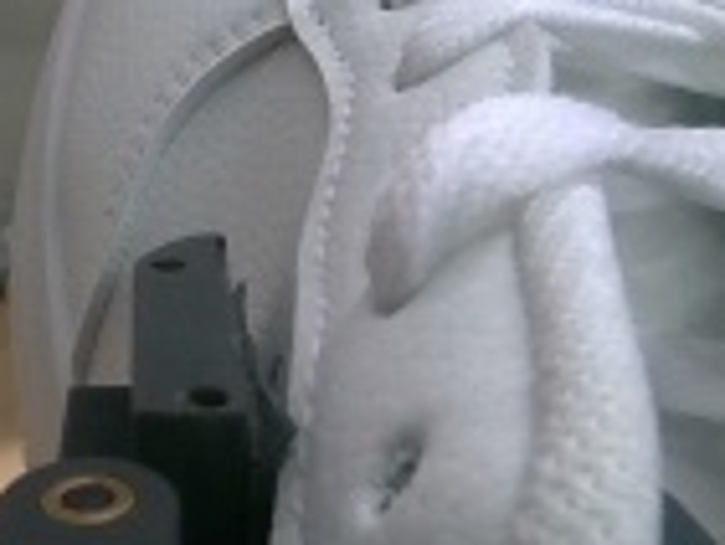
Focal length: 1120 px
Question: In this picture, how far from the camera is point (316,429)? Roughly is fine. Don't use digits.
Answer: eighty-three millimetres

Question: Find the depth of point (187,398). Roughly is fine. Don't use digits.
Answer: eighty-five millimetres

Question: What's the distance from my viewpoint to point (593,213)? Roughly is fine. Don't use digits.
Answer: eighty-five millimetres

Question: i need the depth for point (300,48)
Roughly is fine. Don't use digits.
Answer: one hundred twenty-one millimetres

